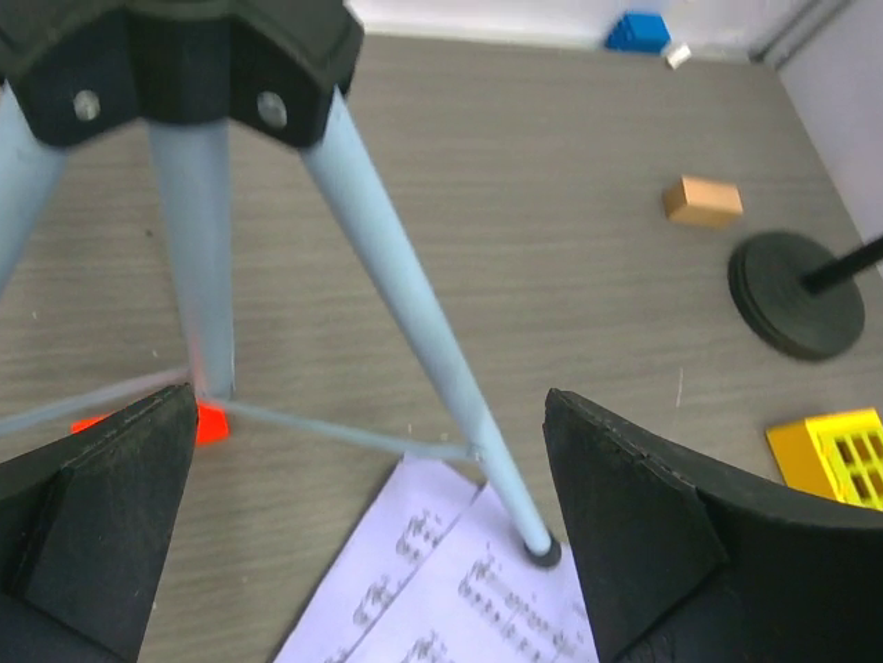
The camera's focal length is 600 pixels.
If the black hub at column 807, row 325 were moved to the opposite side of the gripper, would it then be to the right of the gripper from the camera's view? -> no
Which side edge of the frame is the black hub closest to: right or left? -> right
